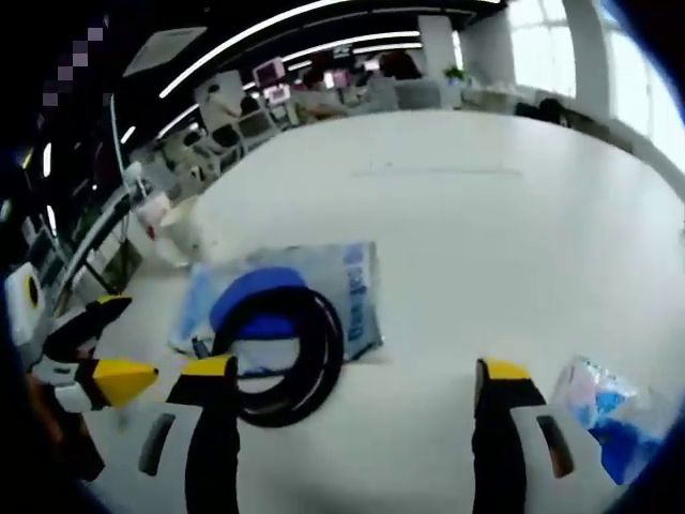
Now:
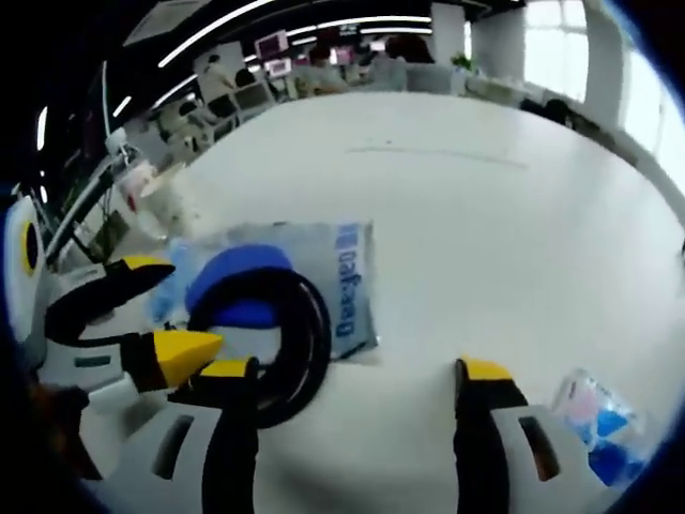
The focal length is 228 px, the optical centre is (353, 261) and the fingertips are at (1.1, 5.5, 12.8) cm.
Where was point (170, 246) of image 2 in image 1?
[192, 272]
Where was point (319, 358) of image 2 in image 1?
[333, 361]
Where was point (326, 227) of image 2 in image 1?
[337, 247]
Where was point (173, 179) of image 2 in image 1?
[192, 211]
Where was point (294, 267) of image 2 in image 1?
[308, 284]
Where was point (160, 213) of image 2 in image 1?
[180, 242]
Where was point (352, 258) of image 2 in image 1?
[359, 272]
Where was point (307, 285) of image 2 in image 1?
[321, 299]
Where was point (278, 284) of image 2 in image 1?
[294, 300]
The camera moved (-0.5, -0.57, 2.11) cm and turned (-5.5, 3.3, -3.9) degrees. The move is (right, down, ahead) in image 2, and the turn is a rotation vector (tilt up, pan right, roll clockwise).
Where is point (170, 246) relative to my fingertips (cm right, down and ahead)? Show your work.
Match in image 1: (192, 272)
Lens distortion: too large to triangulate
Depth ~ 18.3 cm
Right of the camera ~ -19.2 cm
Down from the camera ~ -1.5 cm
From the fingertips = (right, down, depth) - fingertips = (-19.2, -1.5, 18.3) - (1.1, 5.5, 12.8) = (-20.3, -7.0, 5.5) cm
Between the fingers? no
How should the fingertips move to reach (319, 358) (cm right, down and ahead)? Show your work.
Match in image 1: (333, 361)
Lens distortion: small
Without the rotation = (333, 361) rotated by (5.5, -3.3, 3.9) degrees = (315, 335)
Shift in y = 335 - 358 = -23 px
Pixels from centre = 335 - 261 = 74 px
Depth = (focal length * move down - pixels from centre * move ahead) / shift = (228 * (-0.57) - 74 * 2.11) / (-23) = (-129.96 - 156.14) / (-23) = -286.1 / (-23) = 12.4 cm
Right of the camera ~ -2.0 cm
Down from the camera ~ 5.7 cm
From the fingertips = (right, down, depth) - fingertips = (-2.0, 5.7, 12.4) - (1.1, 5.5, 12.8) = (-3.1, 0.2, -0.4) cm
Between the fingers? maybe
